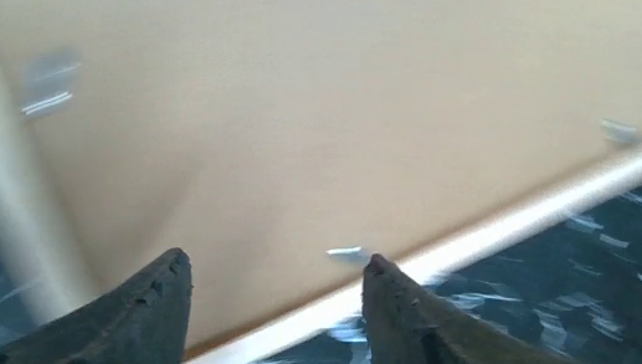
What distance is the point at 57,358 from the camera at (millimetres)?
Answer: 72 millimetres
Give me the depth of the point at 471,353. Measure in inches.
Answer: 3.1 inches
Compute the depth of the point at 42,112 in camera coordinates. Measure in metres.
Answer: 0.193 metres
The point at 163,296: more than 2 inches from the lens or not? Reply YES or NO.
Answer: YES
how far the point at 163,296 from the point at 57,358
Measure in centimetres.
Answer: 4.2 centimetres
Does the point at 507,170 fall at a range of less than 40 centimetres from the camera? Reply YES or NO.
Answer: YES
